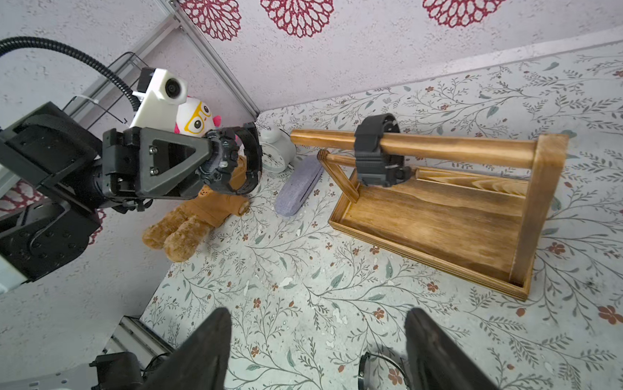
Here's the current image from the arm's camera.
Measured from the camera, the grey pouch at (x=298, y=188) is 0.565 m away.
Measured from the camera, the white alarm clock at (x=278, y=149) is 0.601 m away.
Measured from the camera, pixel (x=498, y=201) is 0.371 m away.
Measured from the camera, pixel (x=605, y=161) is 0.330 m away.
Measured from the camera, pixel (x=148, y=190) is 0.252 m away.
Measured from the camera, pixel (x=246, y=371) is 0.439 m away.
